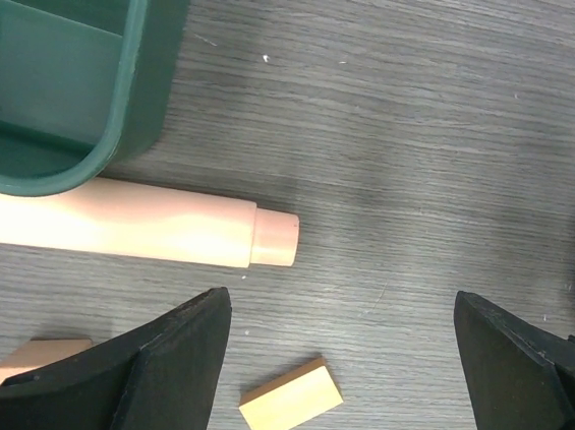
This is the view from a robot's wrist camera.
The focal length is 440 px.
1. Would shifting the gripper slightly leftward, as seen by the camera, bring it nearer to the peach cylinder at (x=112, y=218)?
yes
2. If the image were rotated 180 degrees in its own plane, which side of the peach cylinder at (x=112, y=218) would the wooden block at (x=301, y=393) be on, right or left?
left
